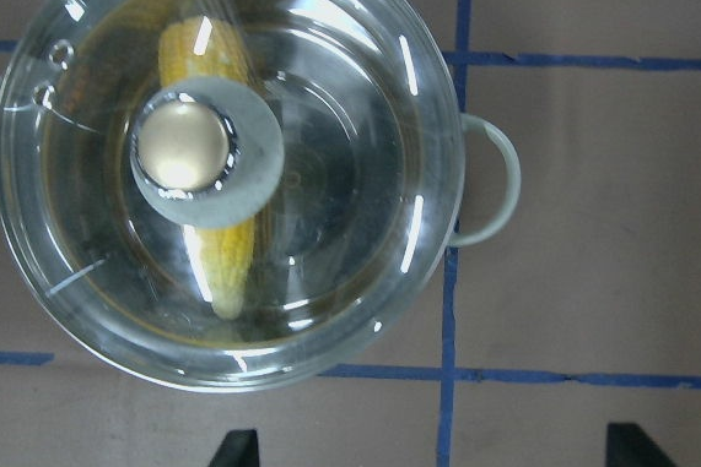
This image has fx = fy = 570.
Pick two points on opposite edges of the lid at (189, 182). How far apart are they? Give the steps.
Real span ~ 25.1 cm
Endpoints: (39, 303), (411, 6)
Apparent span = sqrt((411 - 39)**2 + (303 - 6)**2) = 476 px
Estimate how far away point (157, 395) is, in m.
0.432
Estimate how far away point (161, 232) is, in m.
0.356
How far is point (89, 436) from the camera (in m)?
0.433
